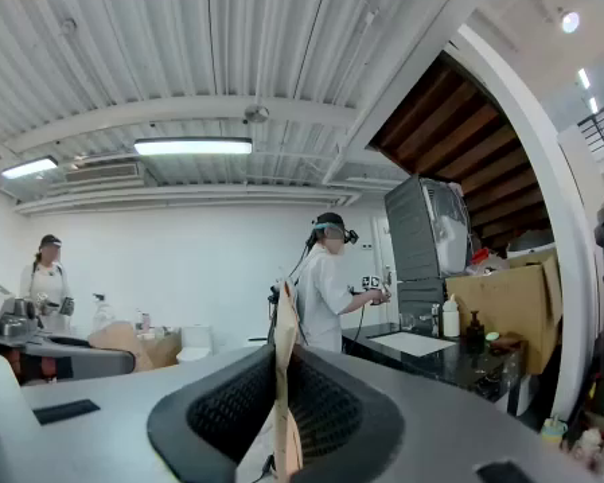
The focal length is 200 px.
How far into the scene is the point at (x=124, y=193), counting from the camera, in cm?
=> 214.5 cm
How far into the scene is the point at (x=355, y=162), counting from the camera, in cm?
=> 239.4 cm
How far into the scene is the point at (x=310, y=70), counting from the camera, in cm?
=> 144.5 cm
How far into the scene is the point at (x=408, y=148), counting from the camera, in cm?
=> 208.2 cm
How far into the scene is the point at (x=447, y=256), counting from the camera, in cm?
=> 131.5 cm
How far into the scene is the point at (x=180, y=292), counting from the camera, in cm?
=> 249.8 cm
